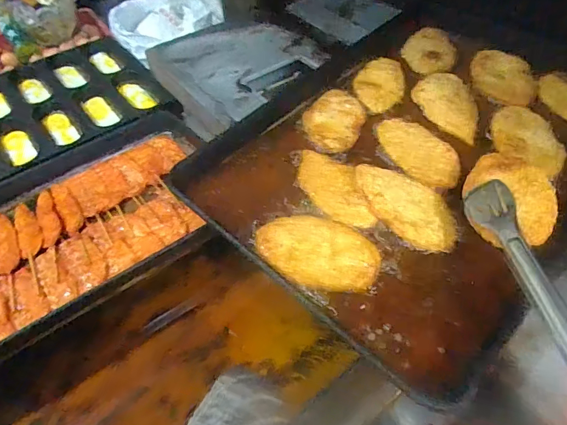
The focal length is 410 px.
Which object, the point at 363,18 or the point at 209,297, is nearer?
the point at 209,297

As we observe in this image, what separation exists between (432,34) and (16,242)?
0.829 metres

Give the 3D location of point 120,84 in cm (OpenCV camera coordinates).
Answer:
(-42.5, -33.5, 107.2)

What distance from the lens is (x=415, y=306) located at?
42.0 cm

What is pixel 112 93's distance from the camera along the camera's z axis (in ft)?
3.460

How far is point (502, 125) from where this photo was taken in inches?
22.53

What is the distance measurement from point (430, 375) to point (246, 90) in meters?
0.527

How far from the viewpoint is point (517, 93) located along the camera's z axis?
63.3cm

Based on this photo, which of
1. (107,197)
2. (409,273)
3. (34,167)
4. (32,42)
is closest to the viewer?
(409,273)

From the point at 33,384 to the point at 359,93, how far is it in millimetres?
643

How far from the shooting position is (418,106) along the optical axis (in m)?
0.621

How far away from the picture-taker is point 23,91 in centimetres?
104.7

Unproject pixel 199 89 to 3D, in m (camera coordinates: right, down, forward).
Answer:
(-0.145, -0.212, 0.705)

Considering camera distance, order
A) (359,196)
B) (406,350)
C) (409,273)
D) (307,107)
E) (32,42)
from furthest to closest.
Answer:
(32,42) > (307,107) > (359,196) > (409,273) > (406,350)

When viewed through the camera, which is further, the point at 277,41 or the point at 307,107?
the point at 277,41

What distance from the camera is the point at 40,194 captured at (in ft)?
2.733

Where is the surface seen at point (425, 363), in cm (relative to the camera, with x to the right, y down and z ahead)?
(13.4, 14.3, 38.8)

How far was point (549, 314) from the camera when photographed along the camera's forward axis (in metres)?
0.329

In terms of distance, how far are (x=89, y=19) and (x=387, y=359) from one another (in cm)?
159.3

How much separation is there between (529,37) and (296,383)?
681 millimetres

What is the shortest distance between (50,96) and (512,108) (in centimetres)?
109.6

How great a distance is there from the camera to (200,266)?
0.710m

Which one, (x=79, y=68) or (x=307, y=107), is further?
(x=79, y=68)
